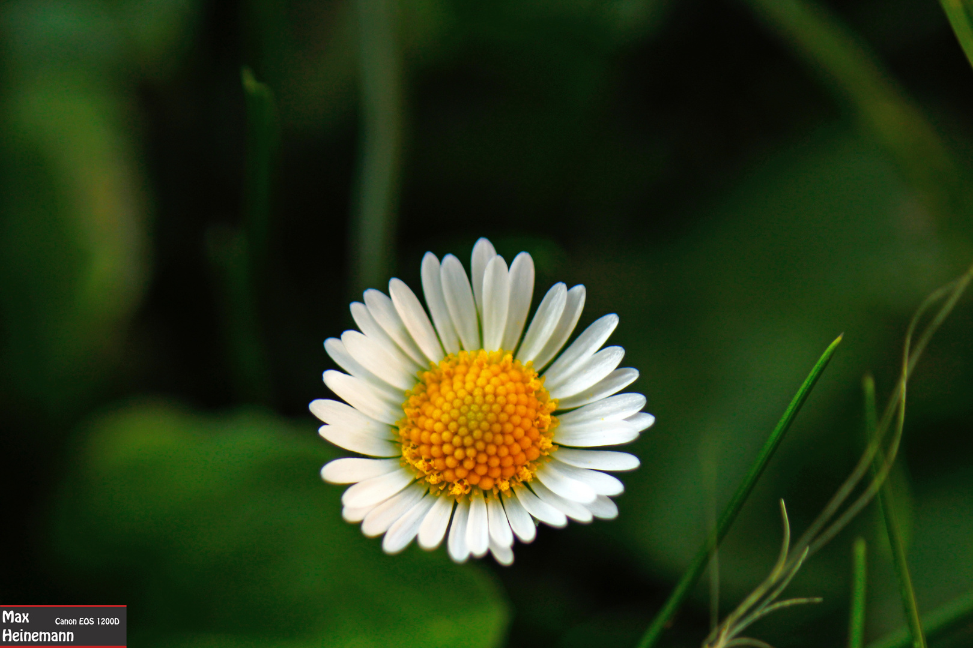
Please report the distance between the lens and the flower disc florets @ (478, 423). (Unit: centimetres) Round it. 6
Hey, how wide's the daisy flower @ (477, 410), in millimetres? 20
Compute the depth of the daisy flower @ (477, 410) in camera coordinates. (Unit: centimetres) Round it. 6
